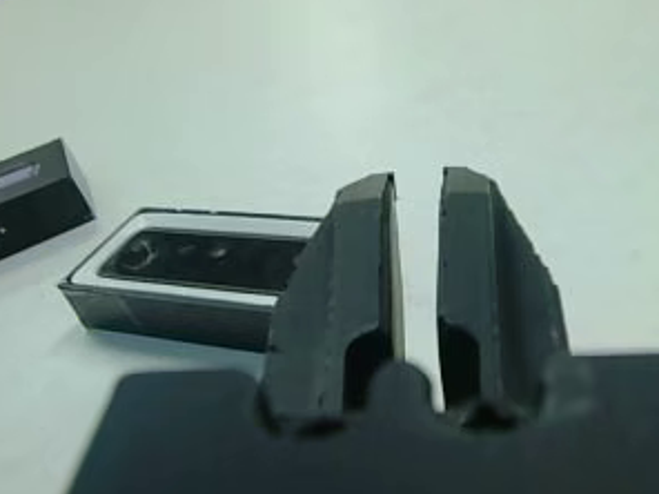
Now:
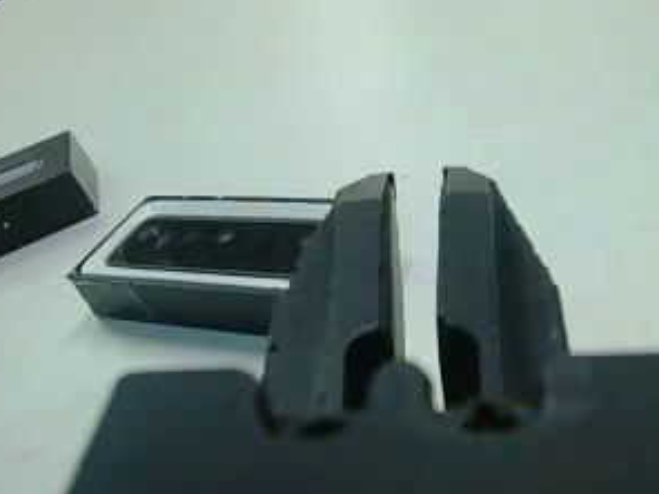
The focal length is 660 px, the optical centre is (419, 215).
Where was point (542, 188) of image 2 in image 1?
[533, 213]
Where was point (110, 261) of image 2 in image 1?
[101, 272]
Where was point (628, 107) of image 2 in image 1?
[618, 138]
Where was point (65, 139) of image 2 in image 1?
[59, 146]
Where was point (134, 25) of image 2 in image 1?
[129, 33]
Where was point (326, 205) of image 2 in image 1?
[318, 220]
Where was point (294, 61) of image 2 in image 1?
[290, 76]
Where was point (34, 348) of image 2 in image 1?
[21, 355]
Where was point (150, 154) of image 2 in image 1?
[143, 164]
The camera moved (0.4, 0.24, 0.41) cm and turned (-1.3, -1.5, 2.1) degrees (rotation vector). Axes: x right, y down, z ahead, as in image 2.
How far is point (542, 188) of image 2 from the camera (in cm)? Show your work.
Same point in image 1: (533, 213)
Lens distortion: small
Without the rotation = (533, 213) rotated by (1.3, 1.5, -2.1) degrees = (550, 193)
Shift in x = 550 - 542 = 8 px, too small to triangulate
Depth by eye ~ 24.5 cm
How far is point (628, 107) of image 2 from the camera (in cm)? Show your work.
Same point in image 1: (618, 138)
Lens distortion: small
Without the rotation = (618, 138) rotated by (1.3, 1.5, -2.1) degrees = (634, 114)
Shift in y = 114 - 107 = 7 px, too small to triangulate
Depth by eye ~ 27.4 cm
